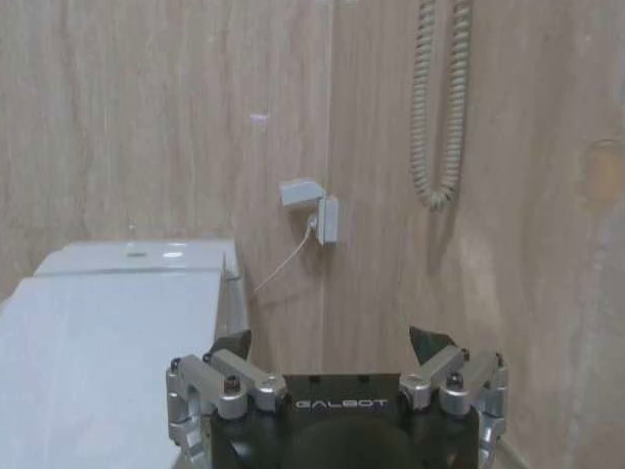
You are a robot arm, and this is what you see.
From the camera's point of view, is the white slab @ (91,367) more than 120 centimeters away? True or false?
false
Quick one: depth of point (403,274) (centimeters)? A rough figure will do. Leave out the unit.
51
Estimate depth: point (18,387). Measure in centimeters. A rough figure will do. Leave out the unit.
48
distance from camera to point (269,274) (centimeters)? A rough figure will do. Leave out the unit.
105
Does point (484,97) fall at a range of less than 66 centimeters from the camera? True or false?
true
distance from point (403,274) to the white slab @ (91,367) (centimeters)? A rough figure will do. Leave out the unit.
49
